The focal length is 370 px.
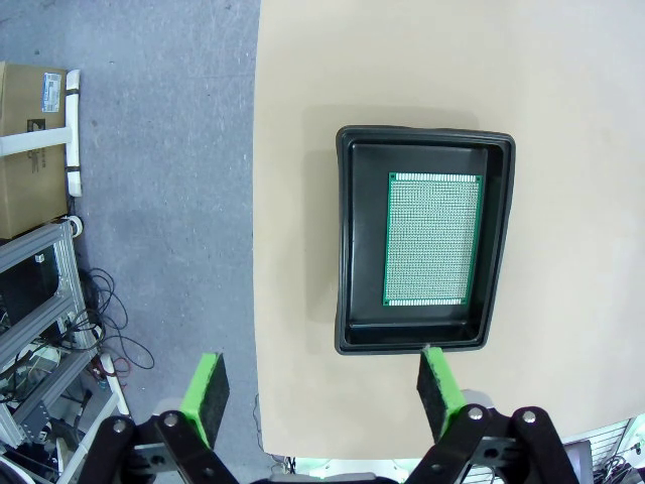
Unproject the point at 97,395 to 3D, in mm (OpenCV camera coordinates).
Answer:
(-1197, 790, 1562)

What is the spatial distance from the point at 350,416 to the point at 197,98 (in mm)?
1080

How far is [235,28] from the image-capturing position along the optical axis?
3.313ft

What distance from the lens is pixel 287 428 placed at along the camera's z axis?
38.6cm

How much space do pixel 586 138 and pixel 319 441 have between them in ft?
1.42

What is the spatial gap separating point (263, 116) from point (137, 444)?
24.9 centimetres

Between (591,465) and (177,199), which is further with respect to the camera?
(177,199)

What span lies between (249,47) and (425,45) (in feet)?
3.18

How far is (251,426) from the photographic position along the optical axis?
61.20 inches

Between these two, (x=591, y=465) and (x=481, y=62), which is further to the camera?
(x=591, y=465)

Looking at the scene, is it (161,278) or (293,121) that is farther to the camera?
(161,278)

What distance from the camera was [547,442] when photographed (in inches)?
3.09

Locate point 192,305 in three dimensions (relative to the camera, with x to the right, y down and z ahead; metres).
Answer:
(-0.502, 0.224, 1.340)

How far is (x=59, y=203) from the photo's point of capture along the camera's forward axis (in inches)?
45.42

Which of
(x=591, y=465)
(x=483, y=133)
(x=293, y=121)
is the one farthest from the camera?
(x=591, y=465)

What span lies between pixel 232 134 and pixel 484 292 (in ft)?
3.36

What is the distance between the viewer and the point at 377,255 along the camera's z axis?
1.014 feet

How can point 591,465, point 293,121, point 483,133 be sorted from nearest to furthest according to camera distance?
1. point 483,133
2. point 293,121
3. point 591,465

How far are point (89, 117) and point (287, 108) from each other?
49.20 inches

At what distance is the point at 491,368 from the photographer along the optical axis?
0.35 meters

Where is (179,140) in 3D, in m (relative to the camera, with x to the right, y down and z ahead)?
(-0.484, -0.360, 1.136)

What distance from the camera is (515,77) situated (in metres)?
0.25

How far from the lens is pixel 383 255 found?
12.17 inches
